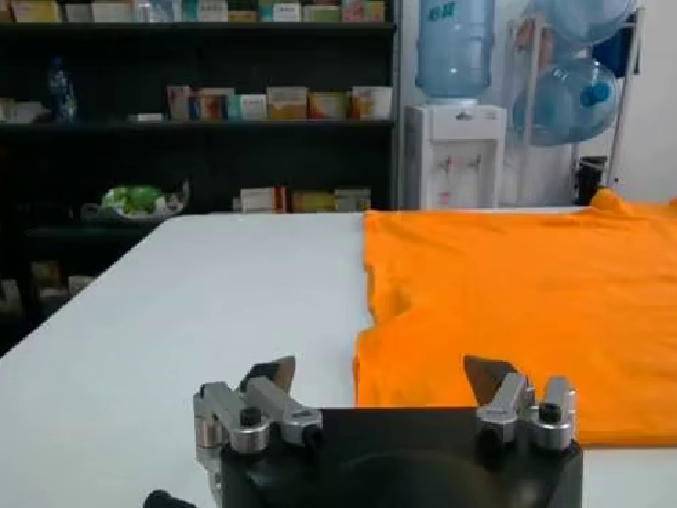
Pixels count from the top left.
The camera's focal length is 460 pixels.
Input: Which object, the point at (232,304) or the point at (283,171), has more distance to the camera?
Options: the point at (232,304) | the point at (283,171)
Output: the point at (283,171)
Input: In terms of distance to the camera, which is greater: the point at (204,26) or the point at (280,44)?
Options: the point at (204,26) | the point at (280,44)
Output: the point at (280,44)
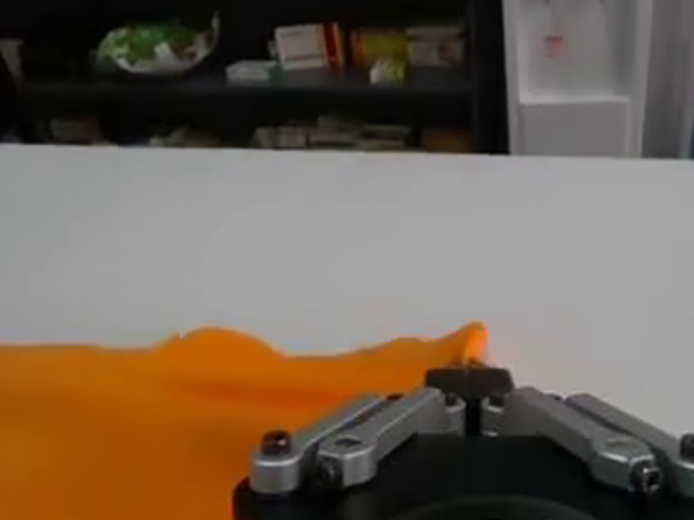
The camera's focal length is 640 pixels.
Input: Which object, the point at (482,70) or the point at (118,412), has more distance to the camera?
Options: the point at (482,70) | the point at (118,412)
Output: the point at (482,70)
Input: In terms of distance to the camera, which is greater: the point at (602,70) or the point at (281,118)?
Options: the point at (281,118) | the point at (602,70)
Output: the point at (281,118)
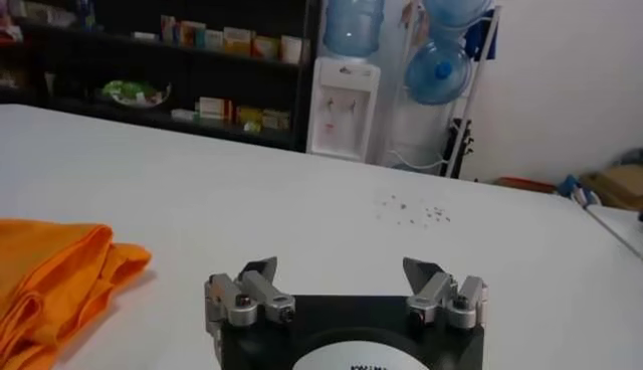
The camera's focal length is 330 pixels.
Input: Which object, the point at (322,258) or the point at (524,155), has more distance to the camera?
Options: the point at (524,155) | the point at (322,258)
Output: the point at (524,155)
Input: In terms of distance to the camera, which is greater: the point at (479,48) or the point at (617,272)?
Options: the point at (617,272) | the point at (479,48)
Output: the point at (479,48)
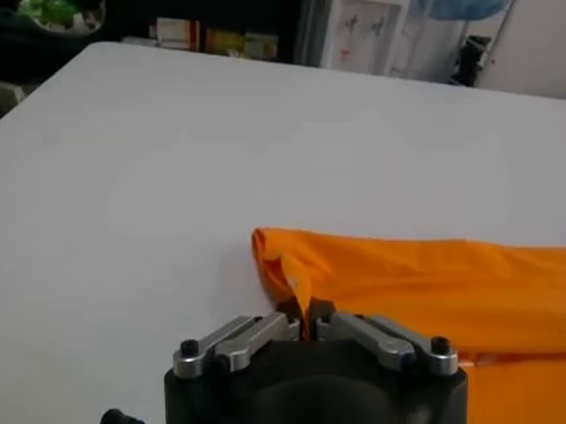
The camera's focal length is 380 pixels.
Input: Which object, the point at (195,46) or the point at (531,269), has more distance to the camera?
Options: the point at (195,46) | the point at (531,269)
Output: the point at (195,46)
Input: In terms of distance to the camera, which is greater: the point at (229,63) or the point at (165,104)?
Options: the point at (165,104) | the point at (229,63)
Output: the point at (229,63)
